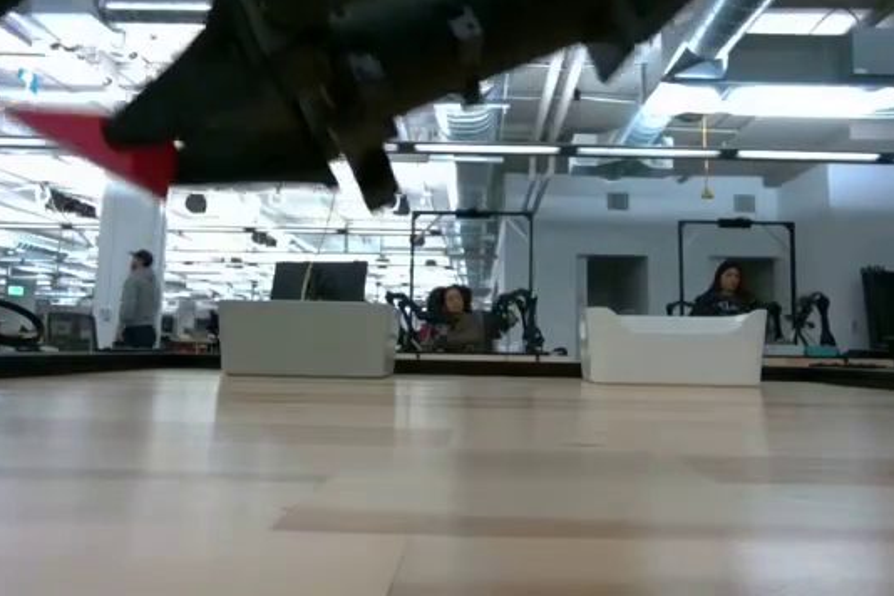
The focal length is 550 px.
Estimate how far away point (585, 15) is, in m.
0.228
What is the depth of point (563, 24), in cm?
22.7
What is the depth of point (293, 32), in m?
0.165
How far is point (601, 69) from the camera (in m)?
0.253
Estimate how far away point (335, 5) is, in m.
0.169
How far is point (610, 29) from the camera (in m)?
0.231
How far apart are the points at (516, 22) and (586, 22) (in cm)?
3.5
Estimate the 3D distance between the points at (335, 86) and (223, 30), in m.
0.043
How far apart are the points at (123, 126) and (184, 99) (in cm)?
2.9
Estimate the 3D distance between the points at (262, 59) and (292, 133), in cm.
6.8
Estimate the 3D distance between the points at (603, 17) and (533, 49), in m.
0.033
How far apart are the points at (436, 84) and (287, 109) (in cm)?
6.2
